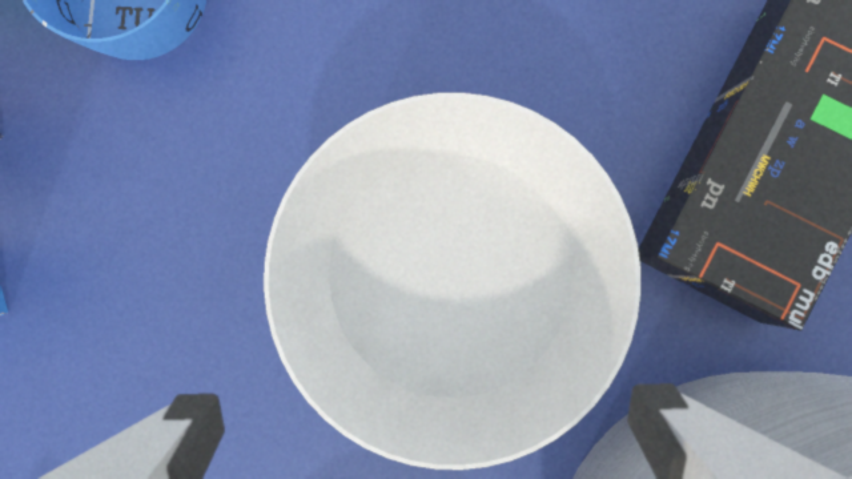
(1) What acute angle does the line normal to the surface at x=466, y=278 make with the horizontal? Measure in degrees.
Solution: 90
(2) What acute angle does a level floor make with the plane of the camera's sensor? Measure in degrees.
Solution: 3
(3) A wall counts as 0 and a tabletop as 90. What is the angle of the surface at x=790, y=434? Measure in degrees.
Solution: 1
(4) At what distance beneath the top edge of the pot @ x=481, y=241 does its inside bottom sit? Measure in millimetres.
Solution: 55
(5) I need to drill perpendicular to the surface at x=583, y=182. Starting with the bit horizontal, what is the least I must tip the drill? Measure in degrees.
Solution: 7
